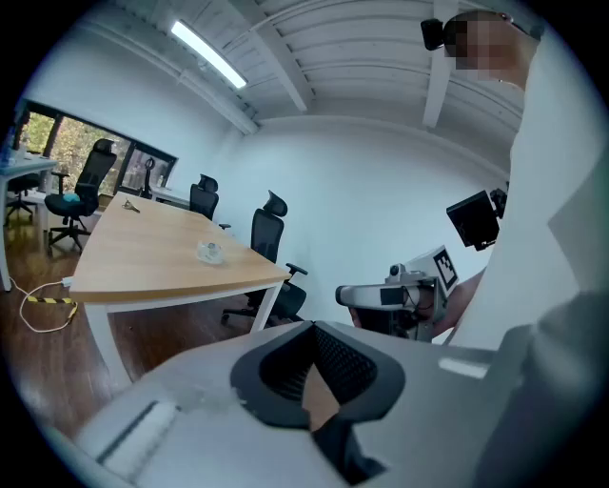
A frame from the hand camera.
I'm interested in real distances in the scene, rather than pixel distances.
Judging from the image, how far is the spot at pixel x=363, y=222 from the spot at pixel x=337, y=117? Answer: about 149 cm
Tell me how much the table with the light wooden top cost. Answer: I can't tell the table's price from the photo.
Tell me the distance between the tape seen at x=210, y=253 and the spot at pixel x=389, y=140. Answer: about 200 cm
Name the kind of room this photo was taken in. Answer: An office or workspace
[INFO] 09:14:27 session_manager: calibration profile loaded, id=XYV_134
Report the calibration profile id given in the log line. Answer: The calibration profile id is XYV_134.
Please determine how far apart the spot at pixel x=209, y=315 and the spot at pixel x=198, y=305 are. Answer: about 16 cm
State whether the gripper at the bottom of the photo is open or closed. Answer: The gripper looks open, with a gap between its jaws.
